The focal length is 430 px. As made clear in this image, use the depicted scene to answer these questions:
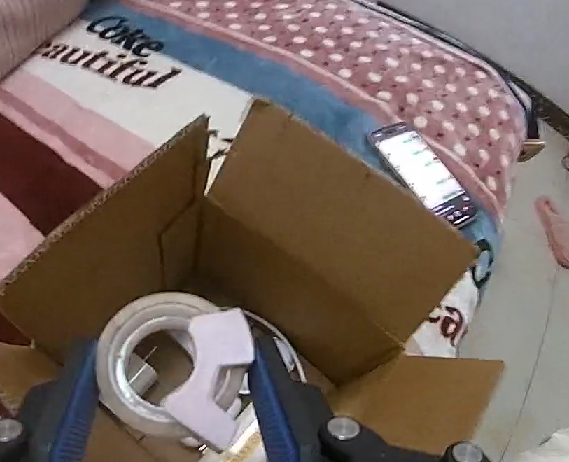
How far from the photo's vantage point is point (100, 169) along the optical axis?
400mm

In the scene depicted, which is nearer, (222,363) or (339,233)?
(222,363)

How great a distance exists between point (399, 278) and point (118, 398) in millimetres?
167

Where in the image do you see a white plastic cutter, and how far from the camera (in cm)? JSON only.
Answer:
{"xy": [214, 378], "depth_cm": 10.9}

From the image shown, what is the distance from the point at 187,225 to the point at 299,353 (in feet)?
0.443

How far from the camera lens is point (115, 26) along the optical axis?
568 millimetres

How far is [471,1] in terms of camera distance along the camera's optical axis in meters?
1.474

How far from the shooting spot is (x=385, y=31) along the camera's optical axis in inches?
25.84

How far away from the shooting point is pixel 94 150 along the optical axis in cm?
41.5

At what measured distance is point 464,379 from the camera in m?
0.189

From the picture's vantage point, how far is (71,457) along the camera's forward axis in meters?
0.073

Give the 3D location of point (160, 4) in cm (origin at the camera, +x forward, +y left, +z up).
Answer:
(62.3, 18.6, 38.0)

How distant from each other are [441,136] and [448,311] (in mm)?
233

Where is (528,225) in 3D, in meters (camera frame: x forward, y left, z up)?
(1.223, -0.795, 0.019)

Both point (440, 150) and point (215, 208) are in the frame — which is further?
point (440, 150)

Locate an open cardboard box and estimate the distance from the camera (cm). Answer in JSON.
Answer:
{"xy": [322, 246], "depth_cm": 24.4}

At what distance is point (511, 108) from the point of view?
0.611 meters

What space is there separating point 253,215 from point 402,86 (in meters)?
0.411

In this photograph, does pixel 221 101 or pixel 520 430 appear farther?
pixel 520 430

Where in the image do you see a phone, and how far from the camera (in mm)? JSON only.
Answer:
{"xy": [421, 176], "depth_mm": 471}
